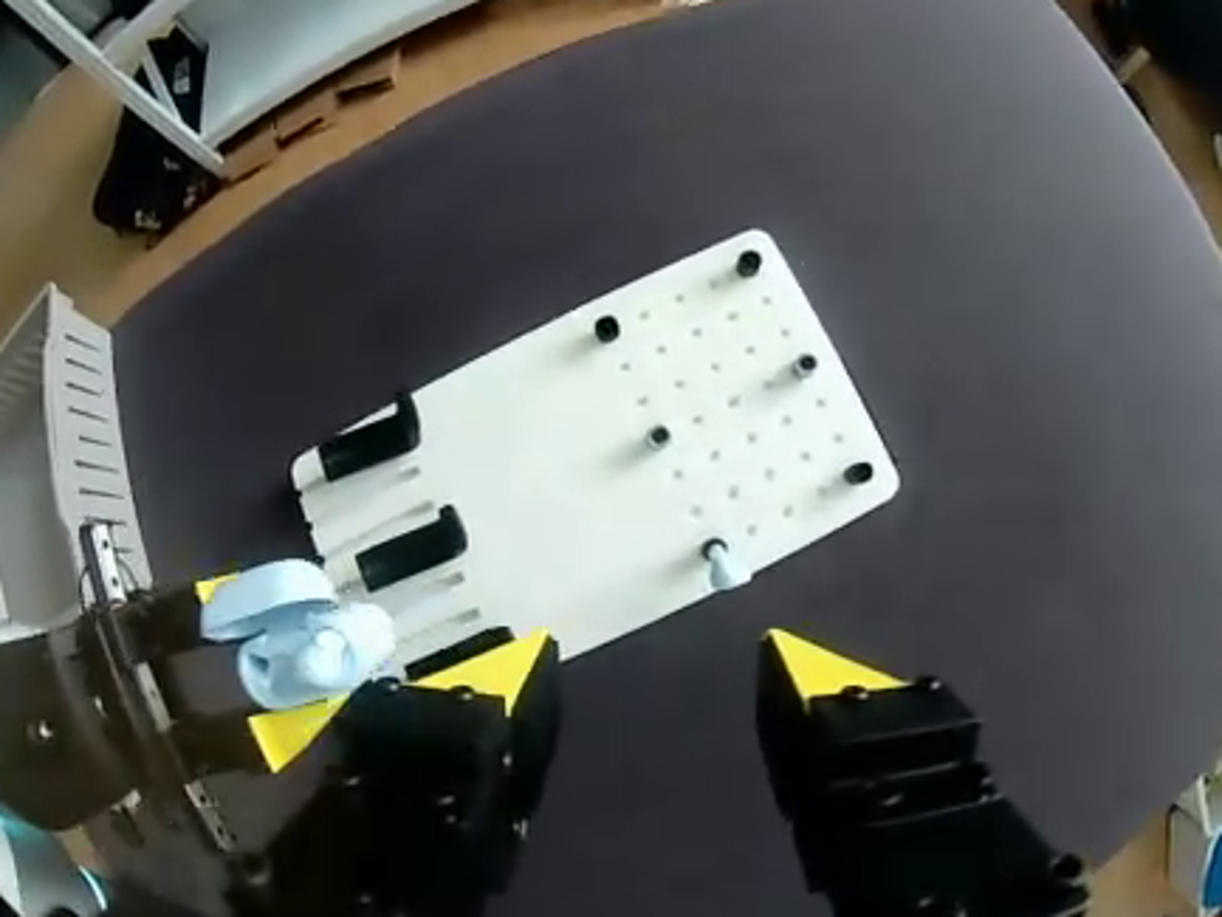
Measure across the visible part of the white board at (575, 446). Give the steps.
Actual size ≈ 15.7 cm
Edge pixels: (522, 339), (661, 617)
Apparent size = √((661 − 522)² + (617 − 339)²) = 311 px
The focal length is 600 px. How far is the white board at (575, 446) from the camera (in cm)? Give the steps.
Depth = focal length × actual size / apparent size = 600 × 15.7 / 311 = 30.3 cm
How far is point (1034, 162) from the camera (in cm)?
32.6
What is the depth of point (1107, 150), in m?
0.330
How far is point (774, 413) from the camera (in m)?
0.296
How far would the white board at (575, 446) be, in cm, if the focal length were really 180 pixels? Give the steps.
Depth = focal length × actual size / apparent size = 180 × 15.7 / 311 = 9.1 cm
